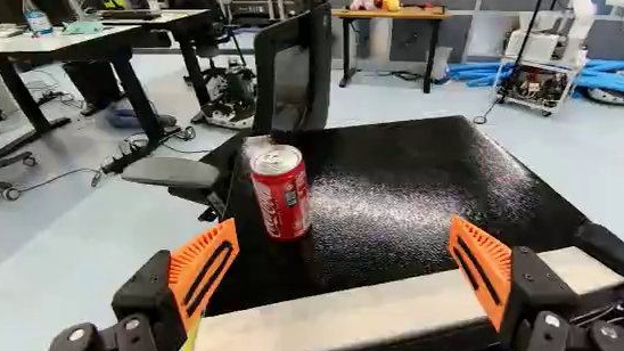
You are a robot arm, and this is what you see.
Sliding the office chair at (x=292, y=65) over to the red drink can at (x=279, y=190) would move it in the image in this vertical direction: down.
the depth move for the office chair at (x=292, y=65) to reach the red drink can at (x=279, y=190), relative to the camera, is closer
